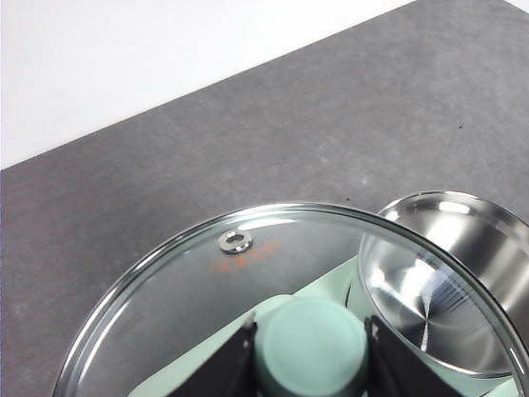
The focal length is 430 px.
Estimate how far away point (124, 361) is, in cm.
14.7
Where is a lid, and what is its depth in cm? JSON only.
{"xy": [235, 264], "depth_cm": 17.0}
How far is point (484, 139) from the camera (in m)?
0.62
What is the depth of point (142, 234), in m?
0.49
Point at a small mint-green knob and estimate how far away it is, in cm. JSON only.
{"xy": [309, 347], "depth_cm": 10.7}
